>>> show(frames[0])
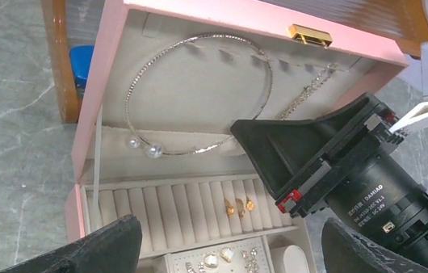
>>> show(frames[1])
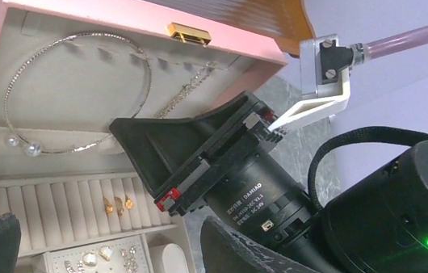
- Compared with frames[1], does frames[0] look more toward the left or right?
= left
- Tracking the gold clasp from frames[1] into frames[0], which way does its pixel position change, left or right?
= right
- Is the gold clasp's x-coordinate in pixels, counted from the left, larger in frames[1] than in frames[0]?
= no
